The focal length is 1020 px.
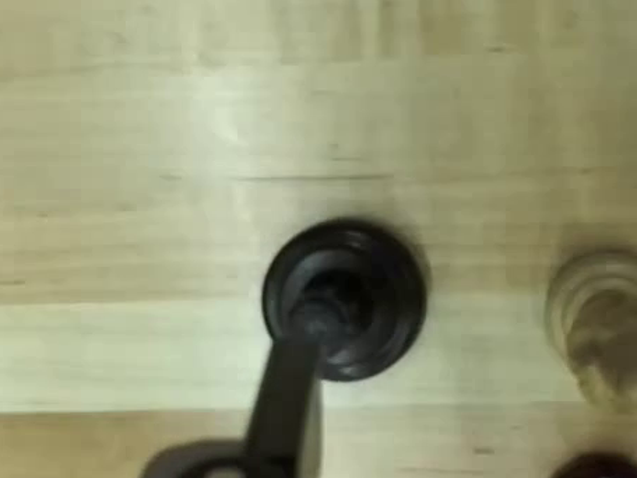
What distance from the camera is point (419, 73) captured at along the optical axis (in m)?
0.225

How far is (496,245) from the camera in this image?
0.225 metres

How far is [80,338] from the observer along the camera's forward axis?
24.8cm

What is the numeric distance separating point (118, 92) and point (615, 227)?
4.55 inches

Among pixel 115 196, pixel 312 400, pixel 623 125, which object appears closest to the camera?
pixel 312 400

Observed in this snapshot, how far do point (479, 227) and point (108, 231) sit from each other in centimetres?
8.6

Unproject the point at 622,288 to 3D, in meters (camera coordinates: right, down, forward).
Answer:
(0.057, 0.009, 0.187)

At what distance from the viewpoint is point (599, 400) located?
176mm

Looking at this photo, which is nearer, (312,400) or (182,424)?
(312,400)

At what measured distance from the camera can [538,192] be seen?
0.222 metres

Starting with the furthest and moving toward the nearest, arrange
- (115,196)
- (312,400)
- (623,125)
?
(115,196) > (623,125) > (312,400)

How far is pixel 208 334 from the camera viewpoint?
0.791 ft

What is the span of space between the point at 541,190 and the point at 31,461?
0.138 m

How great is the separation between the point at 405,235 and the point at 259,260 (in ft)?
0.113

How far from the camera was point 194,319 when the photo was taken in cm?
24.1

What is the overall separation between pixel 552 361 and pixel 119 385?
0.102 metres

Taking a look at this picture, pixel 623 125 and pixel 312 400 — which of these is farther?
pixel 623 125

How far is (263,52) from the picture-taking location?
231 mm

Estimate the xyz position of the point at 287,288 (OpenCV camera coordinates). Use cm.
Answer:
(-0.7, 1.1, 22.2)

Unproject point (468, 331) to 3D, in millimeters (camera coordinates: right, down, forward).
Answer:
(34, 21, 229)

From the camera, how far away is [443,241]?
228 mm

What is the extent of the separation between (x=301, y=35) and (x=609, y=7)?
0.067 meters

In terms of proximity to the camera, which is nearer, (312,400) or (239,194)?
(312,400)
